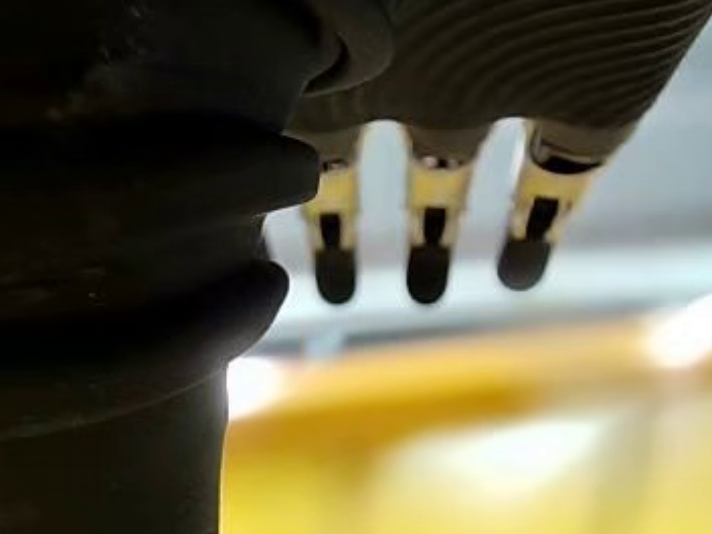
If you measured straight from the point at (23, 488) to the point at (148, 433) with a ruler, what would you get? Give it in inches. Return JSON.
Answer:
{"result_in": 0.5}
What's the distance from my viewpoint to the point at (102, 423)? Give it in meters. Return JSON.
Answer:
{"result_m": 0.061}
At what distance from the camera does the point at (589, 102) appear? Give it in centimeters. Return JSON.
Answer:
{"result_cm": 9.7}
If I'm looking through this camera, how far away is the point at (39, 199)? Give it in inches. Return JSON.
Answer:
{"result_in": 2.0}
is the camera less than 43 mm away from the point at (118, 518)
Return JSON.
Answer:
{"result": false}
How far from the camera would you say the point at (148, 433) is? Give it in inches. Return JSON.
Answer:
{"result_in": 2.5}
